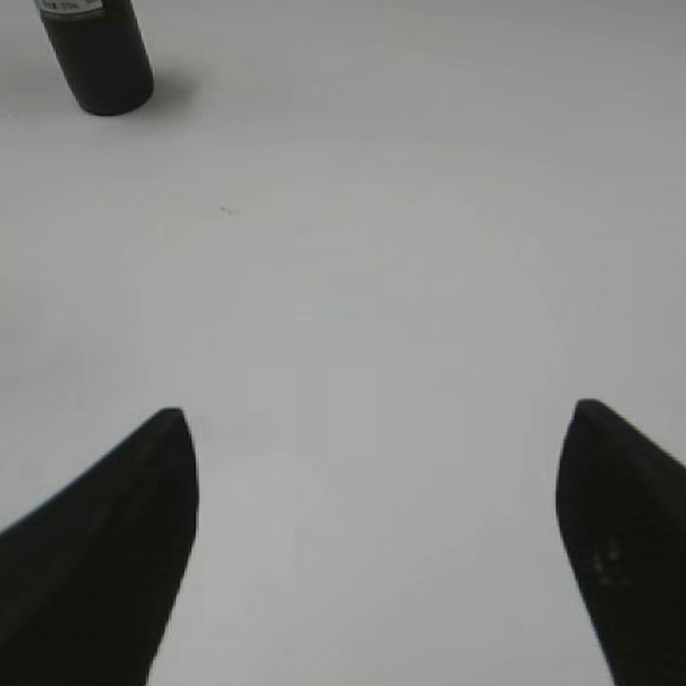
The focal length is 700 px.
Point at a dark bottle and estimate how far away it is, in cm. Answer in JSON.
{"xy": [95, 36], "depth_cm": 46.0}
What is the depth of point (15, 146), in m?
0.486
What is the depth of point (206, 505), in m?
0.327
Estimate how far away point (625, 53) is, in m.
0.549
